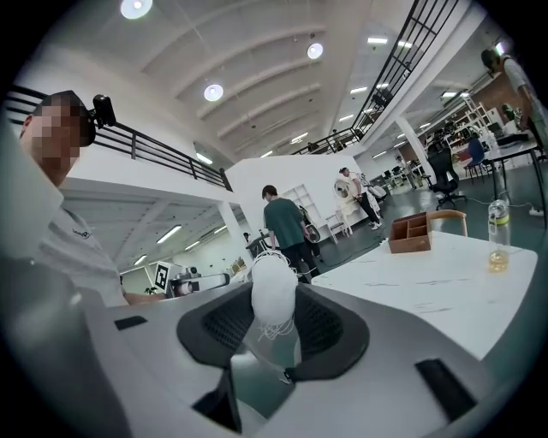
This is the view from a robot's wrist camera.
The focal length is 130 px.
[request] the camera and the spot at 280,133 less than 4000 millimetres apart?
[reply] Nope
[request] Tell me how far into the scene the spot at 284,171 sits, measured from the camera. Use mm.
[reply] About 3759 millimetres
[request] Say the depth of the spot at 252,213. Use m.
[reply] About 4.011 metres
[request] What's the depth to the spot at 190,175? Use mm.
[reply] About 2645 millimetres
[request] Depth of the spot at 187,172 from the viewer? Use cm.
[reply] About 247.6 centimetres
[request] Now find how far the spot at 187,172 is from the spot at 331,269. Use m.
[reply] About 3.569 metres
